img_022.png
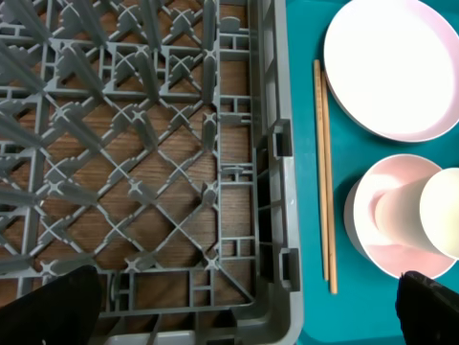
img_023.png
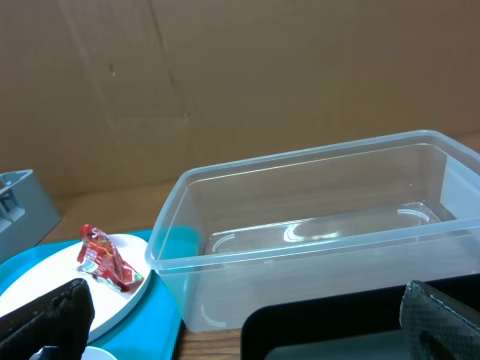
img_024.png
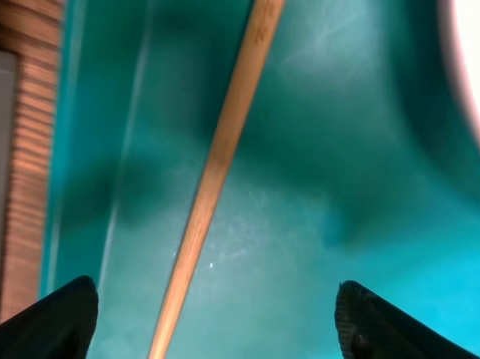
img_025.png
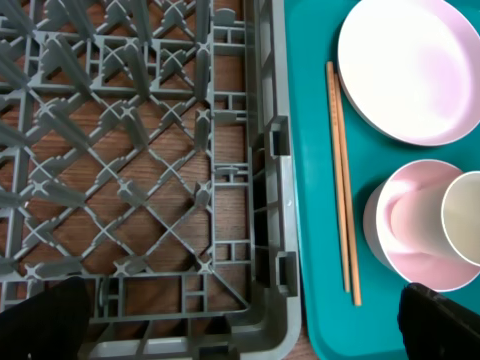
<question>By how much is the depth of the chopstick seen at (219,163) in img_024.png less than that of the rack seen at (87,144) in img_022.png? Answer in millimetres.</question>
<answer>166 mm.</answer>
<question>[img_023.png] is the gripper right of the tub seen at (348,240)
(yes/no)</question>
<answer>No.</answer>
